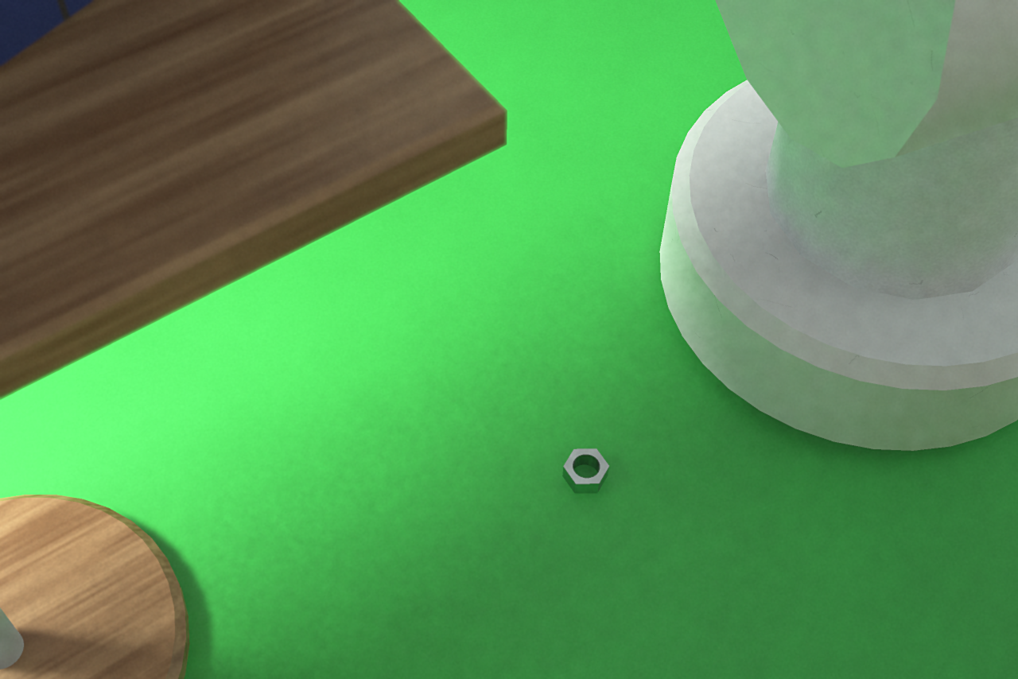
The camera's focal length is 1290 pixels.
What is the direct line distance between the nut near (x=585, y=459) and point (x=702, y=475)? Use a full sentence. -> Going straight from the nut near (x=585, y=459) to point (x=702, y=475) covers 29 millimetres.
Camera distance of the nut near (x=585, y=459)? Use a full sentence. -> From where the picture was taken, the nut near (x=585, y=459) is about 316 millimetres away.
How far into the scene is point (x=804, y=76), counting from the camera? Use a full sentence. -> Looking through the camera, point (x=804, y=76) is about 257 millimetres away.
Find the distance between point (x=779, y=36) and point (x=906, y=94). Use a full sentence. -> Between point (x=779, y=36) and point (x=906, y=94), the distance is 42 millimetres.
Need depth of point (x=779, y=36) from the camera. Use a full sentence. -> In this image, the depth of point (x=779, y=36) is roughly 261 millimetres.
